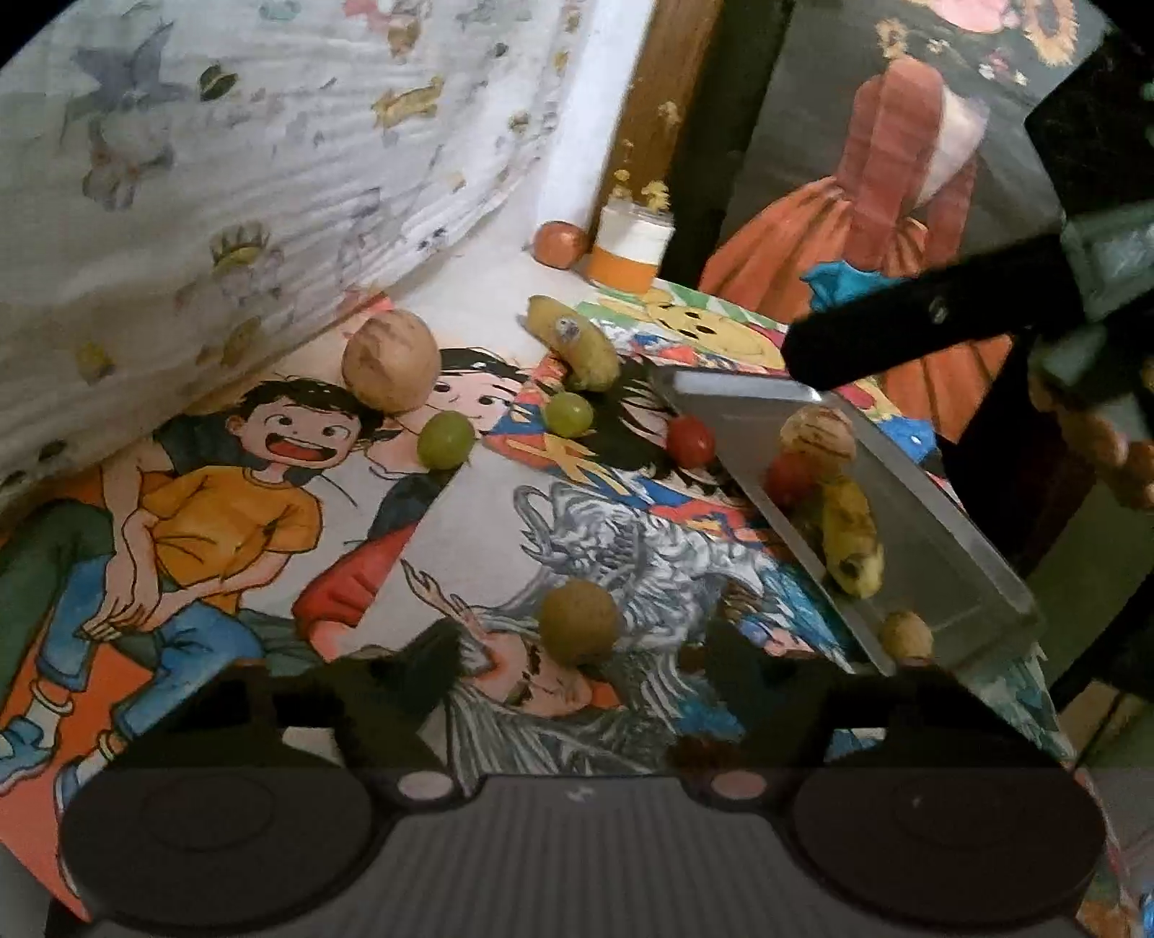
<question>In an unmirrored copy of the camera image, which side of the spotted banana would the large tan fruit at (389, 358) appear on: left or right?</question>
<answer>left</answer>
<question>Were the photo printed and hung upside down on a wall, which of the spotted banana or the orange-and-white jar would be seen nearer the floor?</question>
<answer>the orange-and-white jar</answer>
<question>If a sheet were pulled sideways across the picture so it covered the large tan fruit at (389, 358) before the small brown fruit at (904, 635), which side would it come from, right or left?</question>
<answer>left</answer>
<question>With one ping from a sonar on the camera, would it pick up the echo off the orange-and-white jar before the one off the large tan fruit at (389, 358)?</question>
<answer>no</answer>
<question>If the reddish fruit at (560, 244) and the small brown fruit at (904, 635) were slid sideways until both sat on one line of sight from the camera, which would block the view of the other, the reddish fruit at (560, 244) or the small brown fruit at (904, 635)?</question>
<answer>the small brown fruit</answer>
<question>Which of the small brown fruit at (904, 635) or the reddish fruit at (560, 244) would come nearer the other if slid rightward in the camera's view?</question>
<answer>the reddish fruit</answer>
